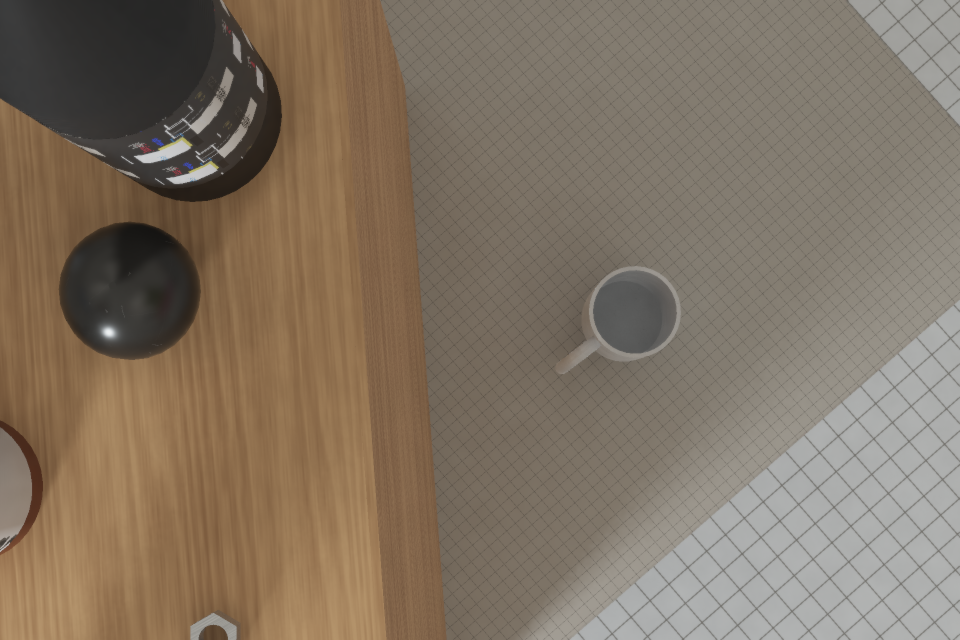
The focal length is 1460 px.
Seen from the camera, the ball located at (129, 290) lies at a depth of 23 inches.
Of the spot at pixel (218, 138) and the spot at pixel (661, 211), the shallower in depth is the spot at pixel (218, 138).
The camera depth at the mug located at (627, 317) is 46 inches.
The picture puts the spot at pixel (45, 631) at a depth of 24 inches.
